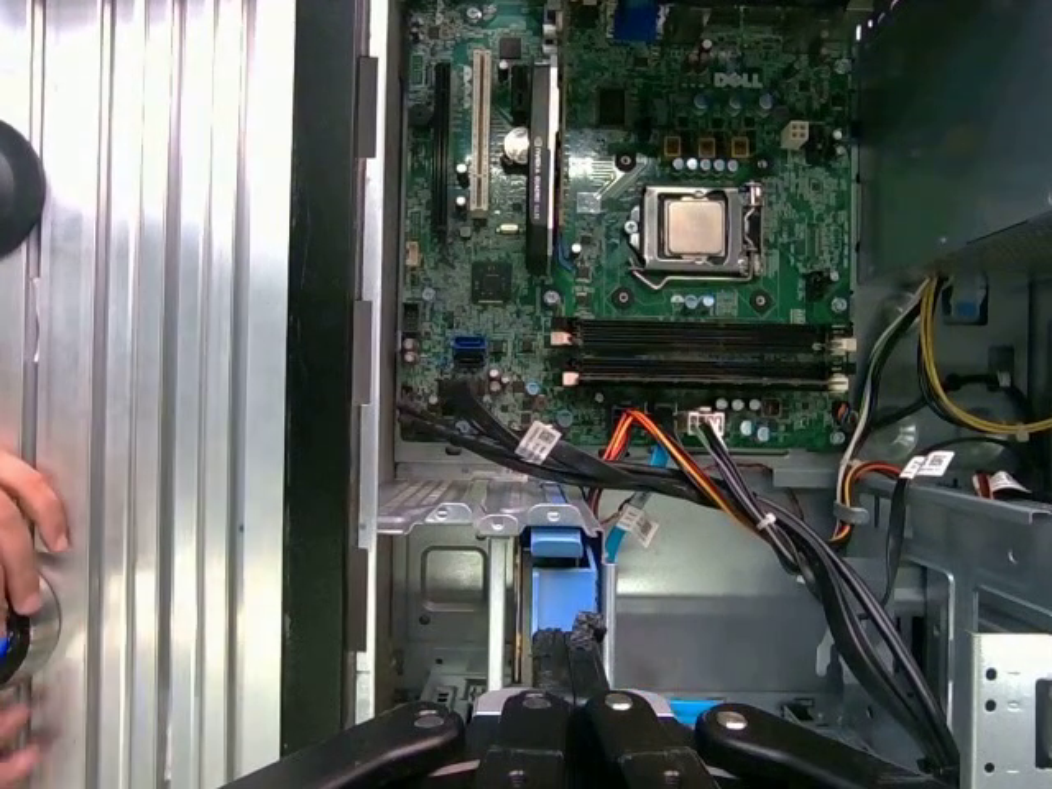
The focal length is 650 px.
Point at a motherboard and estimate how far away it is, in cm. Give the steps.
Location: (627, 226)
Edge pixels: (404, 217), (853, 229)
Size in the image = √((853 - 404)² + (229 - 217)²) = 449 px
Real size ≈ 24.5 cm
Depth = focal length × real size / size in the image = 650 × 24.5 / 449 = 35.5 cm
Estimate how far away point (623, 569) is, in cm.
36.9
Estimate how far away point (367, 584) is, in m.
0.199
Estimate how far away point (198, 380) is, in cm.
36.8
